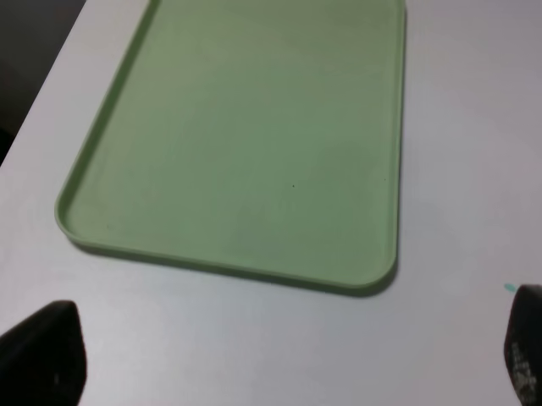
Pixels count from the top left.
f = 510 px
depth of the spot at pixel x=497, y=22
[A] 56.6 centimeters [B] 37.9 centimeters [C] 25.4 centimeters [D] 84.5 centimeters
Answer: [A]
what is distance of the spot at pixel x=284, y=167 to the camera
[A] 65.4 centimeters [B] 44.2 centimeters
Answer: [B]
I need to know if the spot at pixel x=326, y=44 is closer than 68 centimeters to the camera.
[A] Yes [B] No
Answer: [A]
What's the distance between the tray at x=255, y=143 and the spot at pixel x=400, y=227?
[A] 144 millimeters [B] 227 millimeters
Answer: [A]
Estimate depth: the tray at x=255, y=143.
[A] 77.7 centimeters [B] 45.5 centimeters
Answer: [B]
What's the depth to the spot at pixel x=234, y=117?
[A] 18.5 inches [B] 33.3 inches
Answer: [A]
